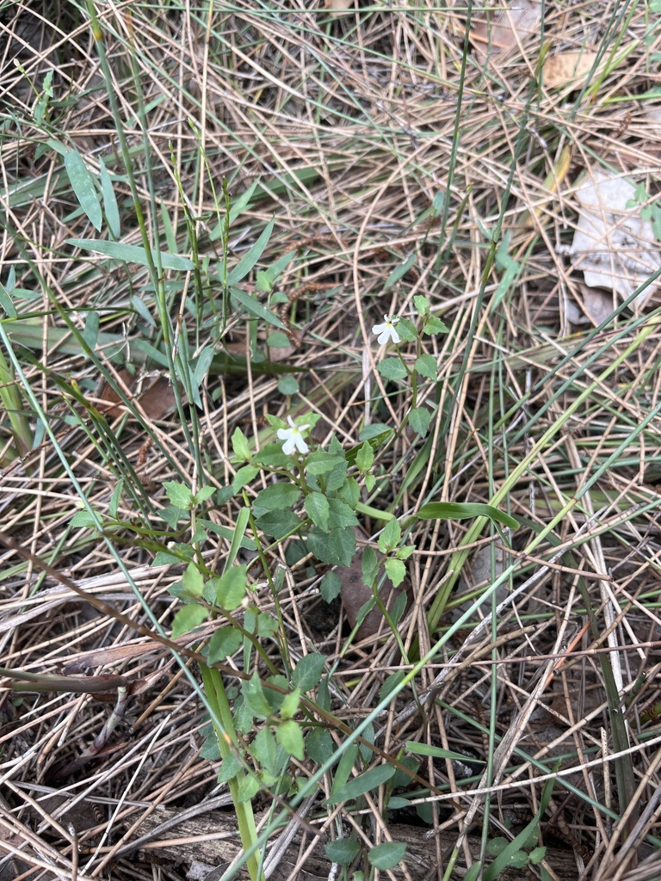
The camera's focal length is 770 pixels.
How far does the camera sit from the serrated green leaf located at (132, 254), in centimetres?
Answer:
33.8
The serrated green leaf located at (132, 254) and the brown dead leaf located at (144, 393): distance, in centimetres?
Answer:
6.9
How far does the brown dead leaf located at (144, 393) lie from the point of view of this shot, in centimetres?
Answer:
37.4
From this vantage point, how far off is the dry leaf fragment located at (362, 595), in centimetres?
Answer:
32.7
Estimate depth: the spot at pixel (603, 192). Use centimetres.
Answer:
42.8
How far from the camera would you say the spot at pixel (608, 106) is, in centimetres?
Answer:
45.0
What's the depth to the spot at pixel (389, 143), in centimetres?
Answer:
43.7
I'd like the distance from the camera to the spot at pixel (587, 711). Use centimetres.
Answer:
31.2
